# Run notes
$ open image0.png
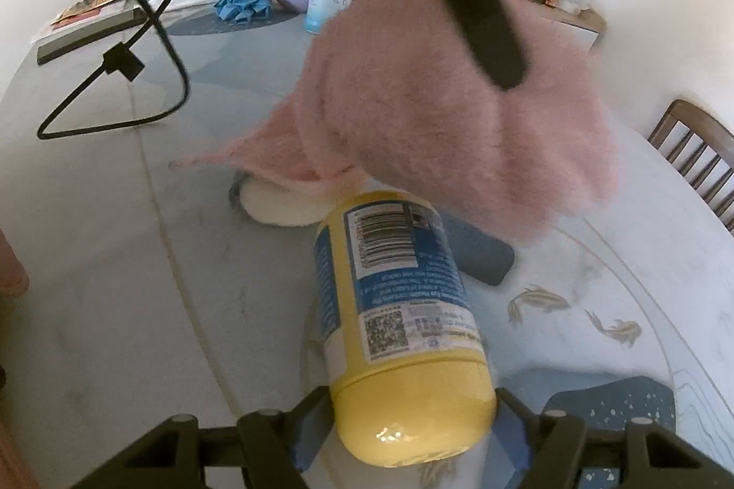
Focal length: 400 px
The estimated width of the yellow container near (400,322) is 5cm.
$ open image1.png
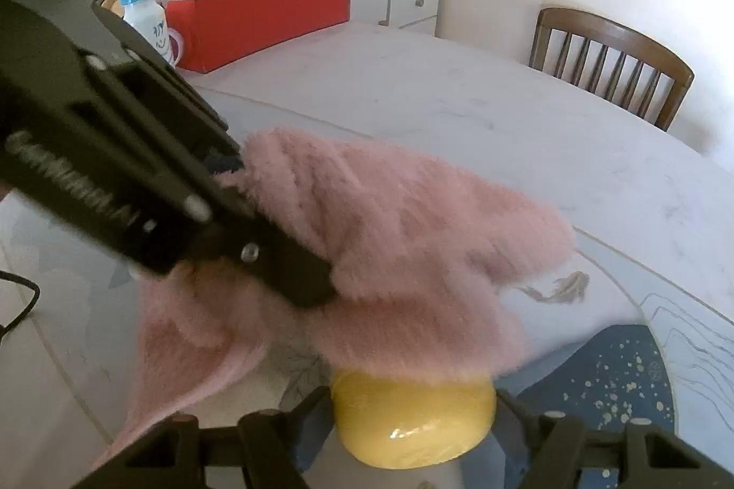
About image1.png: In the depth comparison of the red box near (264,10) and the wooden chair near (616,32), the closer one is the red box.
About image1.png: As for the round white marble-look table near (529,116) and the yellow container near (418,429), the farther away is the round white marble-look table.
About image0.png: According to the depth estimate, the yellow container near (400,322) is 12cm from the camera.
